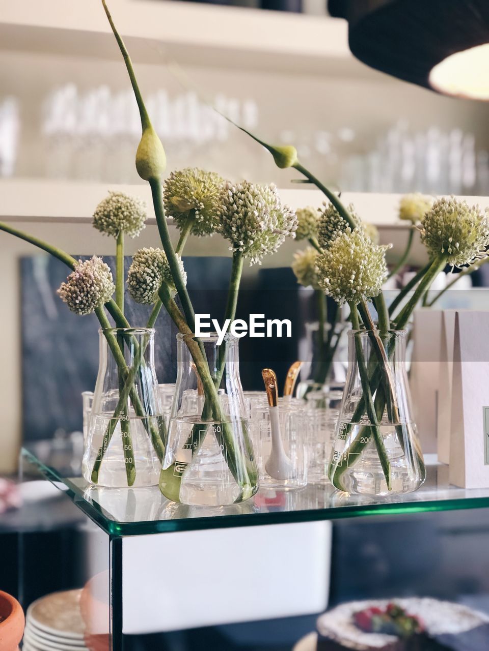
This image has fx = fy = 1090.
the white ceramic spoon at column 277, row 450 overall length:
100 mm.
the curved green stem at column 370, row 397 overall length:
167 mm.
the glass erlenmeyer flask at column 208, row 427 overall length:
140 mm.
the long green stem at column 120, row 341 overall length:
221 mm.
the curved green stem at column 370, row 397 breadth:
7 mm.
camera depth of the long green stem at column 120, row 341:
963 mm.
